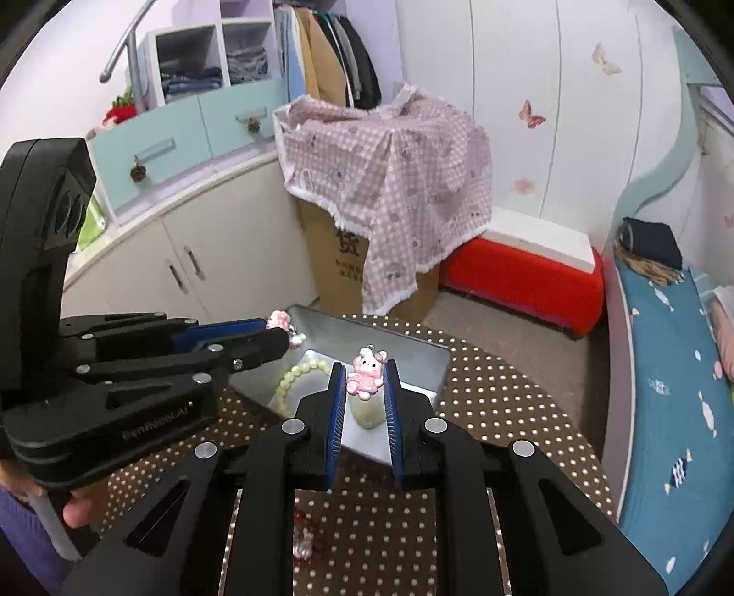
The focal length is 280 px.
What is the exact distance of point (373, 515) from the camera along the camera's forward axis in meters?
0.168

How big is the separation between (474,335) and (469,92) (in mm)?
1129

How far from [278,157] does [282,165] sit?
0.177 feet

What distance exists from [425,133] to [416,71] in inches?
27.47

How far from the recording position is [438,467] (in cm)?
6.7

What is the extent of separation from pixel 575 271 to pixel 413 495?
3.719ft

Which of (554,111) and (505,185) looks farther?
(505,185)

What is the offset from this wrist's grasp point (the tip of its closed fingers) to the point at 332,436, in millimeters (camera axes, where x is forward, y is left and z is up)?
(-51, 10, -3)

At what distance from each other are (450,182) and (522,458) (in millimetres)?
970

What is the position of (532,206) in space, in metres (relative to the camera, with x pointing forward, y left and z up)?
(1.150, -0.836, 0.486)

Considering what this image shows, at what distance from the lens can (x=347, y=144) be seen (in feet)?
2.287

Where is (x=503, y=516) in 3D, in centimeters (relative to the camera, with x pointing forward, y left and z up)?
(5.4, -3.8, -5.7)

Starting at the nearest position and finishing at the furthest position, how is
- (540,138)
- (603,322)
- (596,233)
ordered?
(540,138), (596,233), (603,322)

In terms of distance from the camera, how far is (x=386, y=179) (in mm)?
684

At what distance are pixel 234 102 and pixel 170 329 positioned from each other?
968 mm

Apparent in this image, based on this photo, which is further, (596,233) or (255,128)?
(596,233)

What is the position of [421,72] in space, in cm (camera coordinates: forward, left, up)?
(99.4, -28.5, 111.7)

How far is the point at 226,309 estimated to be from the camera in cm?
91.8

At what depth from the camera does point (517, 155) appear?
3.407ft

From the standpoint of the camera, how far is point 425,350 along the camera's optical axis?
0.205 meters

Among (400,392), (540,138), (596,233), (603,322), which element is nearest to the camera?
(400,392)

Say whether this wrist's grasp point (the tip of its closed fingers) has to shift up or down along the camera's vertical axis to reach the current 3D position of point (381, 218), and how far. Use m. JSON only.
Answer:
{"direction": "up", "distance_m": 0.262}

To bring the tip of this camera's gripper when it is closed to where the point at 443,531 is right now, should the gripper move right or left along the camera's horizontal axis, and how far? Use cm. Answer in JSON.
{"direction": "right", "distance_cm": 1.7}

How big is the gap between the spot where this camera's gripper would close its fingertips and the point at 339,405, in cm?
3.6

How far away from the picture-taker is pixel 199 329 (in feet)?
0.439

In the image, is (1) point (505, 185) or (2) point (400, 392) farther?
(1) point (505, 185)

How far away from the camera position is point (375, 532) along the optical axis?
0.514 feet
